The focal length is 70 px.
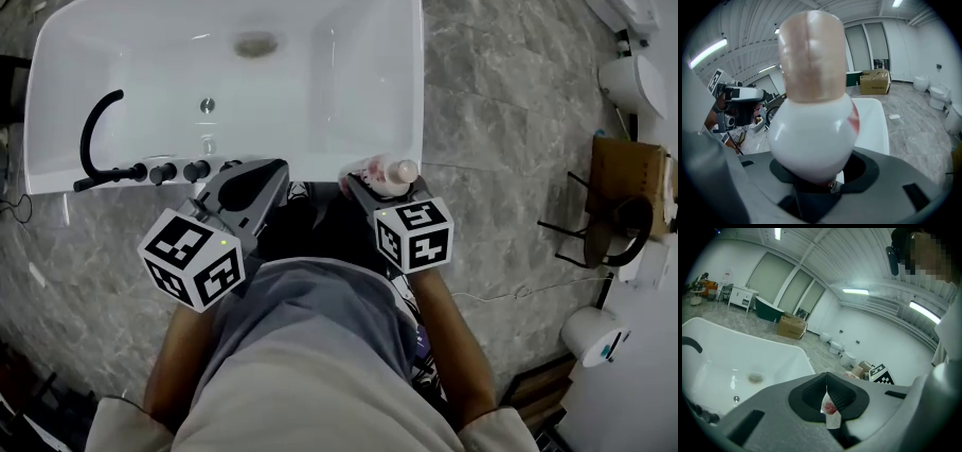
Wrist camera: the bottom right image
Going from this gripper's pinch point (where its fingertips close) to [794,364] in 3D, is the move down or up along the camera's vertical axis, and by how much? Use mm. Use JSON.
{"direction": "down", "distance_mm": 244}

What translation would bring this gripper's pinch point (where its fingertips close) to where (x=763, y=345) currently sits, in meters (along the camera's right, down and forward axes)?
(-0.638, -0.001, 0.436)

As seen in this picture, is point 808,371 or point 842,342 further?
point 842,342

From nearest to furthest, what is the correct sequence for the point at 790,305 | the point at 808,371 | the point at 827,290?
1. the point at 808,371
2. the point at 790,305
3. the point at 827,290

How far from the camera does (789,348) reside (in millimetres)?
739

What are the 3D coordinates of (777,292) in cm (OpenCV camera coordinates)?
(-209.4, -216.4, 221.8)

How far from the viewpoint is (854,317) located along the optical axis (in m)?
3.244

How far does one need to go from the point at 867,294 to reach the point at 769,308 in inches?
134.88

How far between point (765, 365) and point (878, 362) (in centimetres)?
321.5

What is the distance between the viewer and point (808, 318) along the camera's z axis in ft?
11.627

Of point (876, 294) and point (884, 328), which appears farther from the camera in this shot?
point (884, 328)

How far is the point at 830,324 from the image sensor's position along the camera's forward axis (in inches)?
169.01

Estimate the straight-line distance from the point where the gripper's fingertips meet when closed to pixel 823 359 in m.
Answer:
2.041

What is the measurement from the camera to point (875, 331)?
2392 millimetres

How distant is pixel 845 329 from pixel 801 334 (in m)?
2.370

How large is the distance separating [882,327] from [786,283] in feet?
14.966

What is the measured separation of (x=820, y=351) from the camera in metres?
2.401

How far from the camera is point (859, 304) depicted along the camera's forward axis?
106.41 inches

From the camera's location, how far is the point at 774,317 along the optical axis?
2135mm

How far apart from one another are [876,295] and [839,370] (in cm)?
286.7

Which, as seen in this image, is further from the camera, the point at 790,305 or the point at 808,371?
the point at 790,305

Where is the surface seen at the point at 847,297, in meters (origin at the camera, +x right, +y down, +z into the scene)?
(1.274, -2.367, 3.173)

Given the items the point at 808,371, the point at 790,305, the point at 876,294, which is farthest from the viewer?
the point at 790,305

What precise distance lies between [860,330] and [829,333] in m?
1.838

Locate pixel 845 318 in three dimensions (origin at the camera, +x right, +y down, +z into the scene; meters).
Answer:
(1.253, -1.253, 3.602)

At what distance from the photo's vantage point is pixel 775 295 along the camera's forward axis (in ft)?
7.342

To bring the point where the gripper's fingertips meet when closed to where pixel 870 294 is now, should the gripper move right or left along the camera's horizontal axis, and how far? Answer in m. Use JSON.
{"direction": "right", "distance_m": 1.677}
